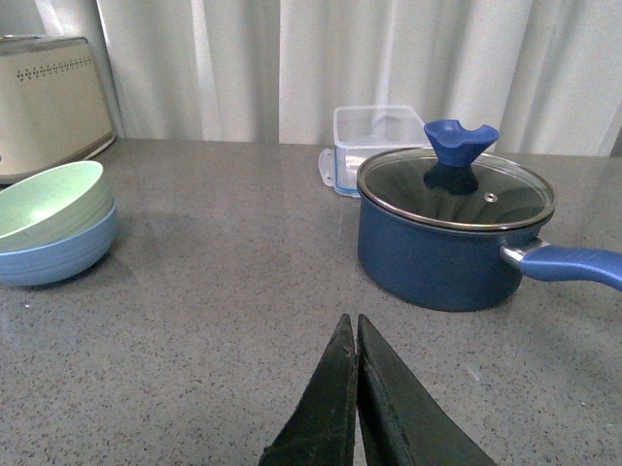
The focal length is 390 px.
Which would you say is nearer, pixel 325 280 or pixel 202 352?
pixel 202 352

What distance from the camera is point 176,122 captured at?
2.455ft

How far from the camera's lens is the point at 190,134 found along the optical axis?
2.485 feet

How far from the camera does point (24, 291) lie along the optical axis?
0.35 meters

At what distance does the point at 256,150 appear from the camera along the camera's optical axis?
692 mm

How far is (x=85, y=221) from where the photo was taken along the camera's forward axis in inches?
13.29

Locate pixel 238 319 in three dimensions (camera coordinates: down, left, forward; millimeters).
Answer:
(69, 61, 324)

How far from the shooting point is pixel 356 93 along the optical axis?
2.263 feet

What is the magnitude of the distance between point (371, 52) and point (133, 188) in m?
0.44

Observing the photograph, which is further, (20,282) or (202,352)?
(20,282)

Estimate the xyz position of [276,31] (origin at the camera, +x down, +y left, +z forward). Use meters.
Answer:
(-0.347, 0.059, 0.646)

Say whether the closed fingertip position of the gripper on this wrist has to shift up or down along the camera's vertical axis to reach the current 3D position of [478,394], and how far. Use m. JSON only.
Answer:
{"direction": "down", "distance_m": 0.085}

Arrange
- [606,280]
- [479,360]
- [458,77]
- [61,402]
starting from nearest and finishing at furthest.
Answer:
[606,280], [61,402], [479,360], [458,77]

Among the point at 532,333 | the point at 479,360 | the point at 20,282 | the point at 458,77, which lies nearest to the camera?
the point at 479,360

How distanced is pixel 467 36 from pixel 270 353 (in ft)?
1.94

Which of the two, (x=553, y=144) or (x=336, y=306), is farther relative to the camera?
(x=553, y=144)

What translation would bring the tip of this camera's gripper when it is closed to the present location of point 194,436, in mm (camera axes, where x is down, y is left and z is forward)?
(100, 80, 136)

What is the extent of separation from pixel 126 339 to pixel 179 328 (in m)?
0.04

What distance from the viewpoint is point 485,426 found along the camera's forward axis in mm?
242

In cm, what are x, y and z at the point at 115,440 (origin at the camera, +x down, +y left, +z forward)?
(12.4, 12.0, 23.4)

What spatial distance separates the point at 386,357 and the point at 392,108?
2.162ft

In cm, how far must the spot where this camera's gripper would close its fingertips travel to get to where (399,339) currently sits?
22.2

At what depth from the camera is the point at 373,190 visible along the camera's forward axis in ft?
1.07

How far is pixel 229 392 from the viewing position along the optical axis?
26.3 centimetres

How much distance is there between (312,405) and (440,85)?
0.71m

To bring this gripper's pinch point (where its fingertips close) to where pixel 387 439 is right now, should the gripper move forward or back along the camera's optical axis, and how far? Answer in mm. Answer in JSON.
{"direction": "back", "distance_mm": 32}
